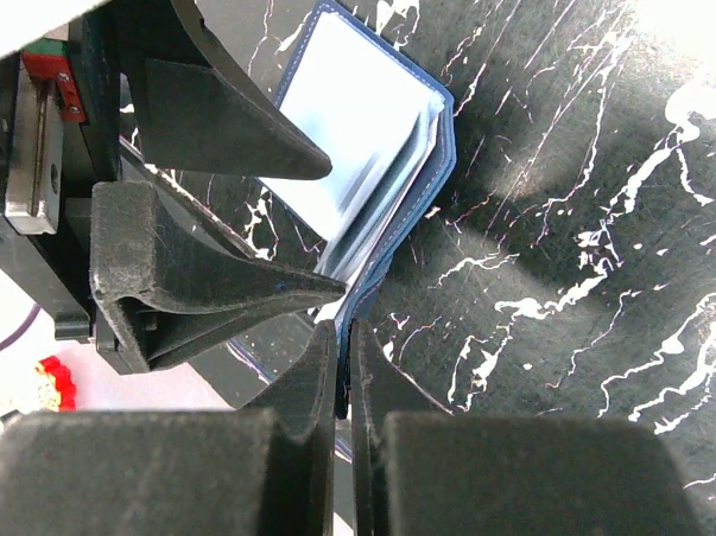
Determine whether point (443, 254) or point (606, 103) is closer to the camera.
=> point (606, 103)
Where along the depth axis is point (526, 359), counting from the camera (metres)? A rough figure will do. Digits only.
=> 0.22
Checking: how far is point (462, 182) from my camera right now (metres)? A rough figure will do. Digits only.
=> 0.21
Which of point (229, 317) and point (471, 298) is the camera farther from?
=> point (471, 298)
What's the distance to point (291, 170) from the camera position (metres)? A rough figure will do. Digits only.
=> 0.20
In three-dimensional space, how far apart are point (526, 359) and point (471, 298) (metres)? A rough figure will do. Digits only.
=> 0.04
